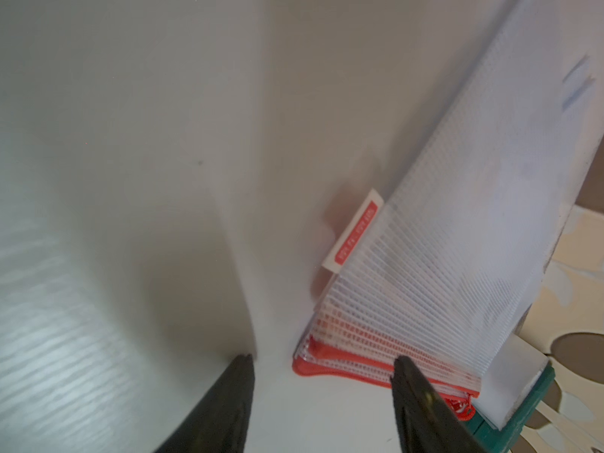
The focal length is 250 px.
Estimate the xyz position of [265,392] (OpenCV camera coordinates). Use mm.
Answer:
(-16, 69, 115)

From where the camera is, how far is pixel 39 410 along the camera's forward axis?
0.072 metres

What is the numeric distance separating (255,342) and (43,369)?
0.186 ft

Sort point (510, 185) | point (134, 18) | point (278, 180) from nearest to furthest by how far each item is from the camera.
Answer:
point (134, 18) → point (278, 180) → point (510, 185)

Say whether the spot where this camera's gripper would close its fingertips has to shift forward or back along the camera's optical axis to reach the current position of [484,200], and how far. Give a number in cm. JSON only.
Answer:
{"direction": "forward", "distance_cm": 3.2}

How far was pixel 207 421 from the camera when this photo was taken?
67 mm

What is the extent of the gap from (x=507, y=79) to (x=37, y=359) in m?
0.181

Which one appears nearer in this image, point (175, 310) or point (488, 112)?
point (175, 310)

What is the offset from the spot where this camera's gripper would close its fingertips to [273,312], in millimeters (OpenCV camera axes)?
(-19, -19, 3)

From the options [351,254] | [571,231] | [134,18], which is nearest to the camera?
[134,18]

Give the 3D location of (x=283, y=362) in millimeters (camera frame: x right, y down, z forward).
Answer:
(-7, 56, 113)

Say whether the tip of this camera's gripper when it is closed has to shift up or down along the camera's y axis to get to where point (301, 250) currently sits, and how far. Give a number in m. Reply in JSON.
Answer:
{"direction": "up", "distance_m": 0.042}

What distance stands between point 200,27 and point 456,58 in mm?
87

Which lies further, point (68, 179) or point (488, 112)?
point (488, 112)

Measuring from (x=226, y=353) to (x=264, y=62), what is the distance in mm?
89

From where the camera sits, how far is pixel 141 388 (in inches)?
3.31

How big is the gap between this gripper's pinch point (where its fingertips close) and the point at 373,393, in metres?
0.105

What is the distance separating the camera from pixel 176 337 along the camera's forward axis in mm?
83

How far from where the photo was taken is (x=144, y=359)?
0.081 metres

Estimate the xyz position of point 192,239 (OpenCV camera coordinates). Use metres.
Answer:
(-0.030, 0.003, 0.073)

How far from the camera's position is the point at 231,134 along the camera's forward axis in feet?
0.217

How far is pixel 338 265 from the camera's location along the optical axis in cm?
10.2

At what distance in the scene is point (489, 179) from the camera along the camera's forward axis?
4.83 inches

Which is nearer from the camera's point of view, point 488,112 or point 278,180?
point 278,180

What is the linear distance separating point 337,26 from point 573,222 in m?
0.384

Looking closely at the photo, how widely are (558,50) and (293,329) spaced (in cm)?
18.0

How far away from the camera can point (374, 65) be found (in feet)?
0.248
